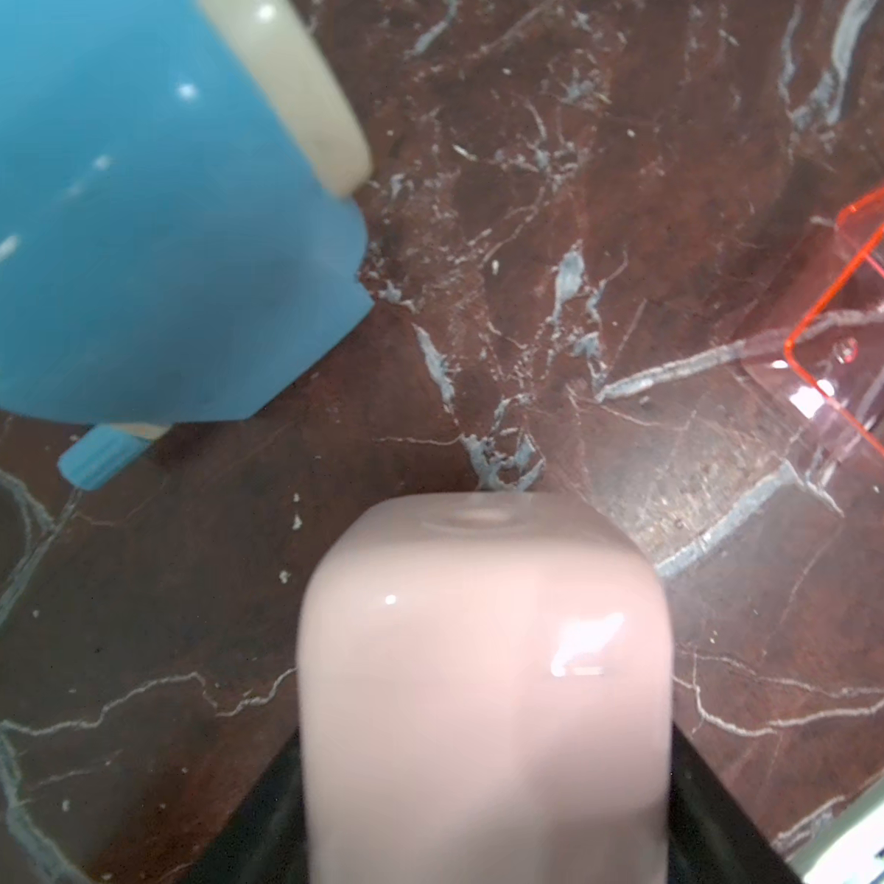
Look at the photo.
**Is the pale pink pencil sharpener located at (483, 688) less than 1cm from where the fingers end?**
nope

